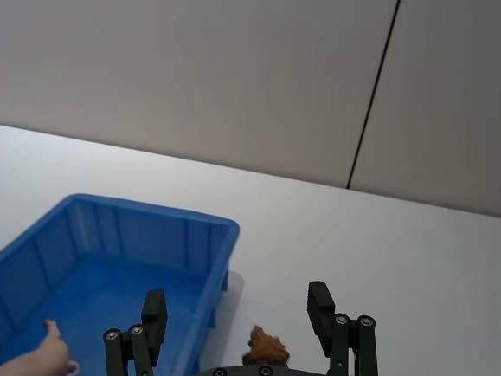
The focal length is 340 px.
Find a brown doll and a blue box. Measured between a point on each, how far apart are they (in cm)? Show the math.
Brown doll: pixel (269, 351), depth ≈ 21.0 cm
Blue box: pixel (83, 269), depth ≈ 35.3 cm
Offset in the image plane ≈ 17.7 cm
Depth offset = 35.3 - 21.0 = 14.3 cm
Straight-line distance = √(offset in the image plane² + depth offset²) = √(17.7² + 14.3²) = 22.8 cm
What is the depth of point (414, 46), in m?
0.417
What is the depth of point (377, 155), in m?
0.499
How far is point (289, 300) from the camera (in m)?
0.343
